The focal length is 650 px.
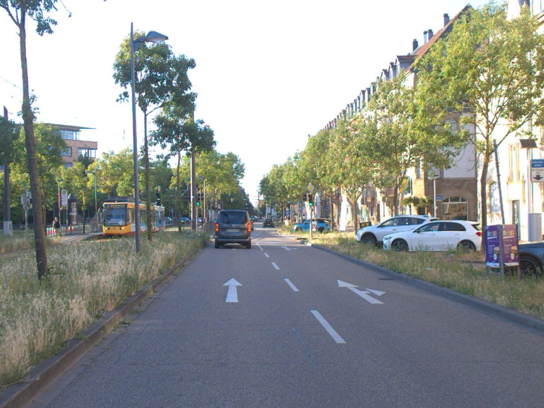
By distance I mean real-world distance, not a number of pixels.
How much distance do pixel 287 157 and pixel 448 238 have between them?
48307 mm

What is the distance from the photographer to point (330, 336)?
8438mm

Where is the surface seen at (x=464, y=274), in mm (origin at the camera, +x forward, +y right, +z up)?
(15062, 4429, -1543)

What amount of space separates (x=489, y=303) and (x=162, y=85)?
1463 centimetres

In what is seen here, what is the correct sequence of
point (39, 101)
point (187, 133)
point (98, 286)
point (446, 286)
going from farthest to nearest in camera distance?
point (187, 133) > point (446, 286) > point (39, 101) > point (98, 286)

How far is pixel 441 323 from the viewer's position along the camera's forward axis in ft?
31.7

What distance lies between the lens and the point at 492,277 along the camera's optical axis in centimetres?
1406

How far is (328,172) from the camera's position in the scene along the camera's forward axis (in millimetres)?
49148

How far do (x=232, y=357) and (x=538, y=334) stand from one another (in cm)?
436

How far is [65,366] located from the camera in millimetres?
6231

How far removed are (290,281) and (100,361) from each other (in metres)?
9.44

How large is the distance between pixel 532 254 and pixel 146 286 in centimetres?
872

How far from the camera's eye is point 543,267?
12.6 metres

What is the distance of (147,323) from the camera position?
9.32 m

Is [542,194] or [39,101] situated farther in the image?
[542,194]

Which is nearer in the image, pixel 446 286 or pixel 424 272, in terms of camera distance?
pixel 446 286

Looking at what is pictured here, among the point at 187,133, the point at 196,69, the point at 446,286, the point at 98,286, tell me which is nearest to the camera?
the point at 98,286

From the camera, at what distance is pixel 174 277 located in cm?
1658

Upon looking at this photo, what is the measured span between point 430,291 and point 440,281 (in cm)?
80

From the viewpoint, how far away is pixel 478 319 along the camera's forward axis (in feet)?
32.9

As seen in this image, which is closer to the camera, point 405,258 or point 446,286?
point 446,286

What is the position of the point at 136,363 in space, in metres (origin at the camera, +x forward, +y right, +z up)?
(6.79, -1.43, -1.61)

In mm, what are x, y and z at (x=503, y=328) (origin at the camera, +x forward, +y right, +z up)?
(9347, 3304, -1694)
